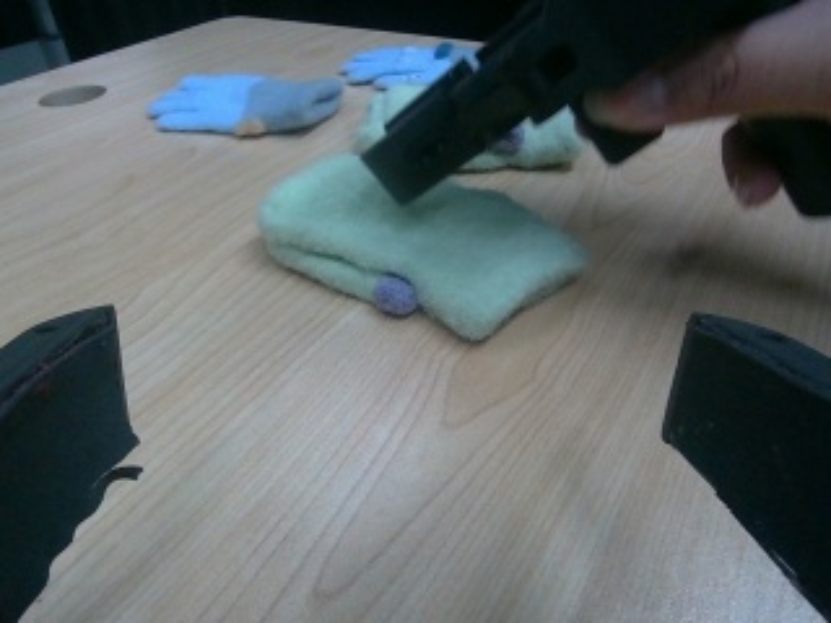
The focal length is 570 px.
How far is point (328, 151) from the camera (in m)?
0.316
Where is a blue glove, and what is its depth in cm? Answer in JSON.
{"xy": [385, 66], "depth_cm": 40.3}
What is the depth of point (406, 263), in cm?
19.5
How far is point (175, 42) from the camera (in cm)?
53.9
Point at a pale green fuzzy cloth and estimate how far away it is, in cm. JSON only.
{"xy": [481, 255], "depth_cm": 19.4}
